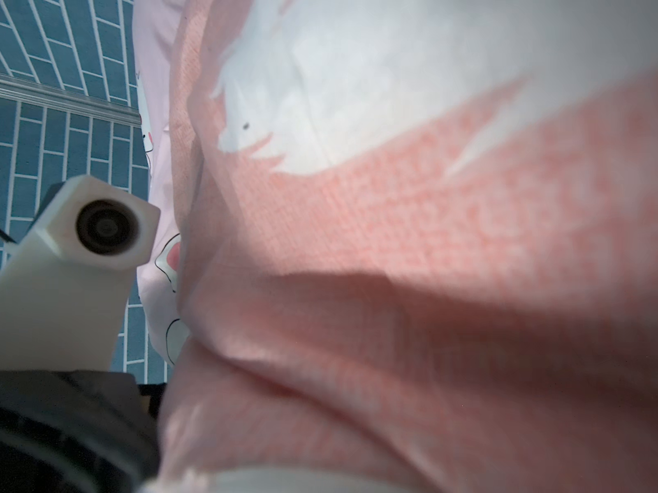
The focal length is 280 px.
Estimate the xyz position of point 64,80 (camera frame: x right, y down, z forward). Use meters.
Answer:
(-0.603, -0.354, 0.657)

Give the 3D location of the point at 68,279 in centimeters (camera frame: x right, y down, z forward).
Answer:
(-10.0, 1.2, 10.9)

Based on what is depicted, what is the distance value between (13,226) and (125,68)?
1.328ft

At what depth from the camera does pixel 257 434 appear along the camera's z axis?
0.056m

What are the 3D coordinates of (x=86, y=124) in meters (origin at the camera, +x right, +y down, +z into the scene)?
(-0.618, -0.290, 0.730)

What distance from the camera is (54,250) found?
4.18 inches

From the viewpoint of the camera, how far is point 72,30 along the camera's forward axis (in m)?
0.550

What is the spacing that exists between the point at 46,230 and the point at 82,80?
80.5 centimetres

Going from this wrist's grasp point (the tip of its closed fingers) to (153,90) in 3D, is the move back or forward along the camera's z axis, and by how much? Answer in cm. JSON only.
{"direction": "forward", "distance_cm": 28.9}

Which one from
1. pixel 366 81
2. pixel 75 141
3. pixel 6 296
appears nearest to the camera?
pixel 366 81

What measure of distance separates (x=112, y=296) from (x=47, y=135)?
33.60 inches

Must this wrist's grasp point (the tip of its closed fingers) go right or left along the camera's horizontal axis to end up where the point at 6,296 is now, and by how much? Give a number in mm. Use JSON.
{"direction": "left", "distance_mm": 113}

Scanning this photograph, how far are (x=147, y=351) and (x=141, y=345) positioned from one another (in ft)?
0.065

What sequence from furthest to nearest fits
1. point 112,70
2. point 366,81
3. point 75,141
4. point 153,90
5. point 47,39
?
1. point 75,141
2. point 112,70
3. point 47,39
4. point 153,90
5. point 366,81

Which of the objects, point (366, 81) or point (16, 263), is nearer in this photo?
point (366, 81)

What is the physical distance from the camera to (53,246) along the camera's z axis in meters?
0.106

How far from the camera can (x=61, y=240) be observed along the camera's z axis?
106 millimetres

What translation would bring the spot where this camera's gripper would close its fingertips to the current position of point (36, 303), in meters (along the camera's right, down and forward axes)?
(-0.109, -0.033, 0.009)

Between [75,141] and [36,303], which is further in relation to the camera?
[75,141]

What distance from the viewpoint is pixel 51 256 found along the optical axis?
106 mm

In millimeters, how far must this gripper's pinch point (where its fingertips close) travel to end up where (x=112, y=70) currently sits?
844

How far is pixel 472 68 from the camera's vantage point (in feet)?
0.125

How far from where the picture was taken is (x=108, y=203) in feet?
0.377

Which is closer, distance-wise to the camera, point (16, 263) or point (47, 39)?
point (16, 263)

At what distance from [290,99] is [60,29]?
79.4 cm

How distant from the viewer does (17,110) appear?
2.193ft

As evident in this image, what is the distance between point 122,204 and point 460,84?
130 millimetres
